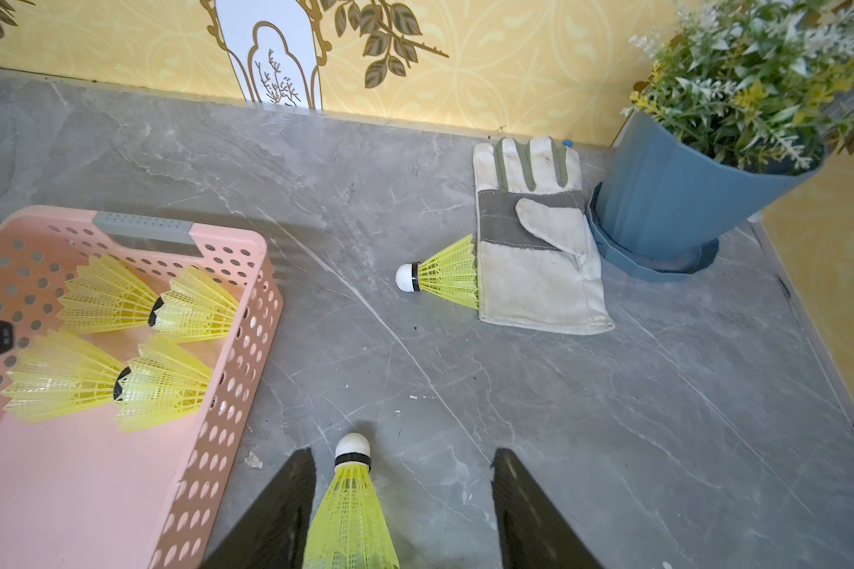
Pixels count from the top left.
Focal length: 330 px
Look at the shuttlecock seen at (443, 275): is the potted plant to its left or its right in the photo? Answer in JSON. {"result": "right"}
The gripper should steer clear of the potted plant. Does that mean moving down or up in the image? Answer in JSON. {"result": "down"}
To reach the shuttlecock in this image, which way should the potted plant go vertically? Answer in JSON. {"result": "down"}
